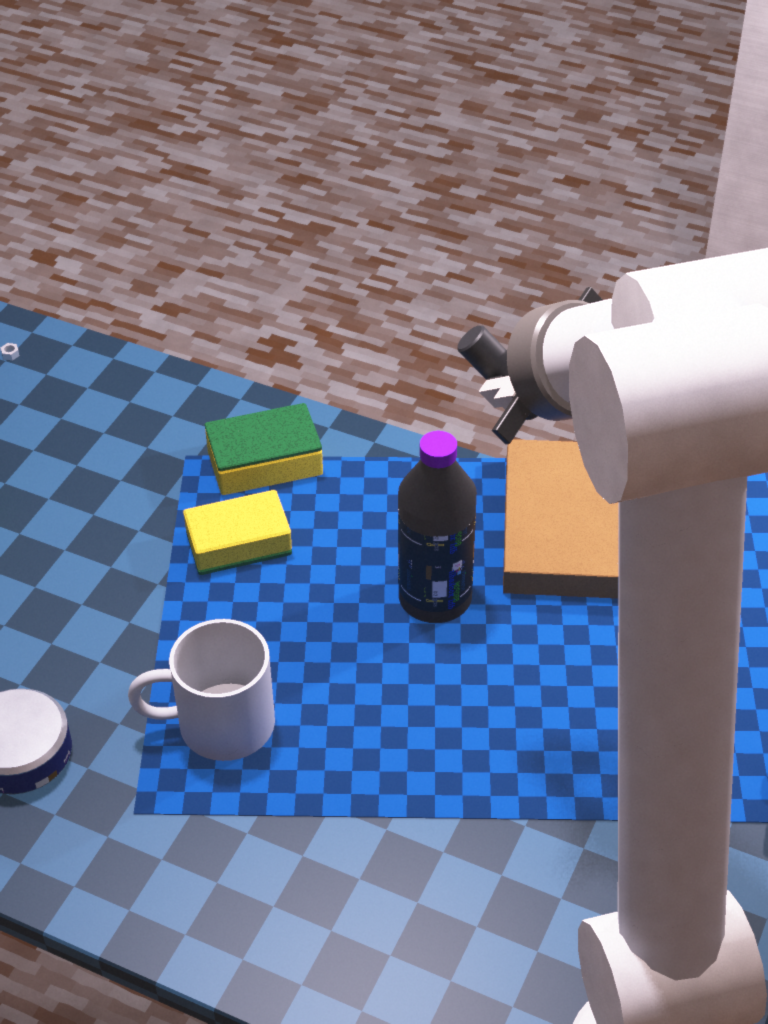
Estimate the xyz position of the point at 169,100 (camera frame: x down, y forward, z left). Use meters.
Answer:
(-0.820, 3.369, 0.427)

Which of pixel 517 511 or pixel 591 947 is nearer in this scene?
pixel 591 947

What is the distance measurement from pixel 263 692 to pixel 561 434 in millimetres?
1438

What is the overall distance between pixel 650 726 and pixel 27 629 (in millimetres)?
703

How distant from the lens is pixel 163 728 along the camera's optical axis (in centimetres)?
139.2

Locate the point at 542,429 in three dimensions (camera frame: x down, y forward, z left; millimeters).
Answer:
(-132, 2707, -254)

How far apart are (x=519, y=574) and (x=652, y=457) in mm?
658

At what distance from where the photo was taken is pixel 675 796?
954mm

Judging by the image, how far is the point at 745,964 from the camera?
104.0cm

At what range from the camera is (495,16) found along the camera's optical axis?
3.579 metres

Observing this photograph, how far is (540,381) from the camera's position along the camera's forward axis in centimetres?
110.1

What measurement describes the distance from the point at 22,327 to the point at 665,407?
107.5 cm

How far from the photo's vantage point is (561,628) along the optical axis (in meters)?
1.462

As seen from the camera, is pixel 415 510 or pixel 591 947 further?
pixel 415 510

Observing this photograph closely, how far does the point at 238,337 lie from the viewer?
9.412 ft

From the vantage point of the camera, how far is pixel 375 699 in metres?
1.410

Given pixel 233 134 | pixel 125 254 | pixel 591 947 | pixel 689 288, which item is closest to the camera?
pixel 689 288
